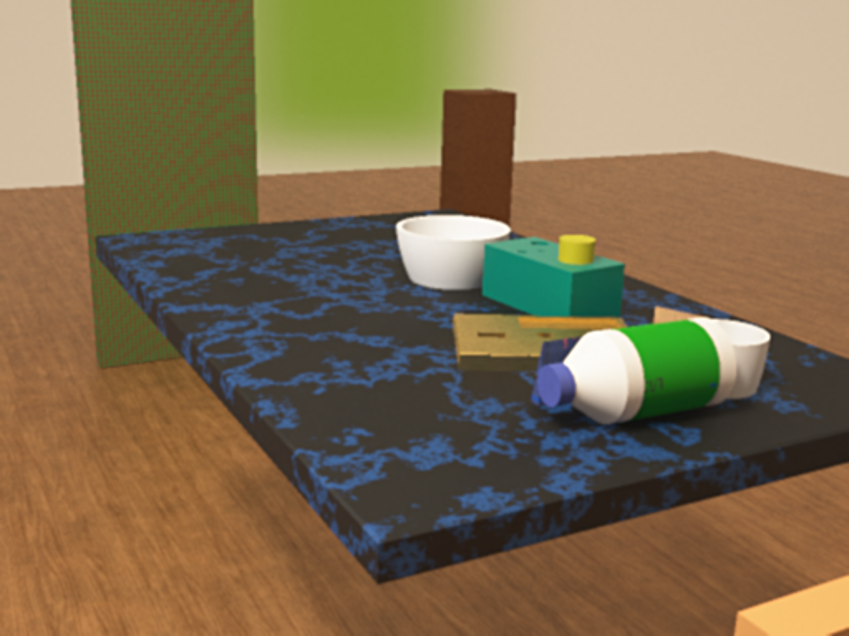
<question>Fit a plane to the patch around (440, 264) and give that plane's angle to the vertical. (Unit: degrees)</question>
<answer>15</answer>
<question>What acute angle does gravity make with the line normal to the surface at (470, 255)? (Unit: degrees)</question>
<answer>79</answer>
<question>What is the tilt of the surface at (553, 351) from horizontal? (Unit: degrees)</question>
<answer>90</answer>
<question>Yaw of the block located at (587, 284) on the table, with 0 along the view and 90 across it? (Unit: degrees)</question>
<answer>35</answer>
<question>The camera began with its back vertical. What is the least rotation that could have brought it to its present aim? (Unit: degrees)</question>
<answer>17</answer>
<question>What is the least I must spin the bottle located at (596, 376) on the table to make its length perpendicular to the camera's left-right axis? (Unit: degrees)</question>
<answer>64</answer>
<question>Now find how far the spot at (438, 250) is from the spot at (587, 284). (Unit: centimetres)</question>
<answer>17.5</answer>
